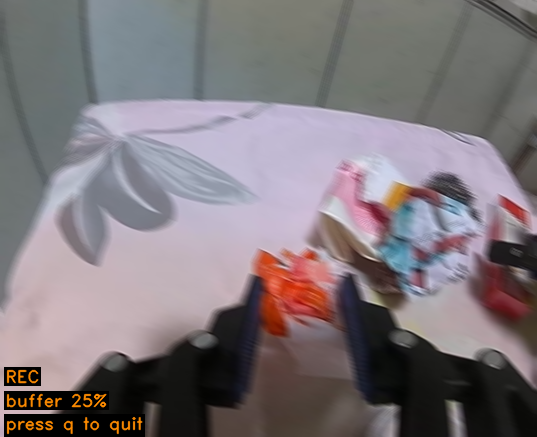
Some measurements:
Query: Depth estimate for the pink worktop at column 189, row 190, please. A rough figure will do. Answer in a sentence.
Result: From the lens, the pink worktop at column 189, row 190 is about 22 centimeters away.
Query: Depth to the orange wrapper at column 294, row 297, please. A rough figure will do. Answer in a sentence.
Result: From the look of it, the orange wrapper at column 294, row 297 is 12 centimeters from the camera.
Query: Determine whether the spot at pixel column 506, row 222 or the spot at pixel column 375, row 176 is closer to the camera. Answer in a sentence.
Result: The nearer to the camera, of the spot at pixel column 506, row 222 and the spot at pixel column 375, row 176, is the spot at pixel column 375, row 176.
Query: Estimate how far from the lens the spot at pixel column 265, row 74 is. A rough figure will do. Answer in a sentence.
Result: The range from the camera to the spot at pixel column 265, row 74 is 85 centimeters.
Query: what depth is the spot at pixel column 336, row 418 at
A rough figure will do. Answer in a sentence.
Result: Seen from the camera, the spot at pixel column 336, row 418 lies at a depth of 14 centimeters.
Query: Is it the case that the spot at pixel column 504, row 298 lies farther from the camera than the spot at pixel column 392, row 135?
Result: No.
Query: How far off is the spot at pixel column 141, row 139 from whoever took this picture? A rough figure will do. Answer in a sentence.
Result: Looking through the camera, the spot at pixel column 141, row 139 is about 25 centimeters away.
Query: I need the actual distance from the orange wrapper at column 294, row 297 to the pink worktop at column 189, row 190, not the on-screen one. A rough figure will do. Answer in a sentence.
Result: The Euclidean distance from the orange wrapper at column 294, row 297 to the pink worktop at column 189, row 190 measures 14 centimeters.
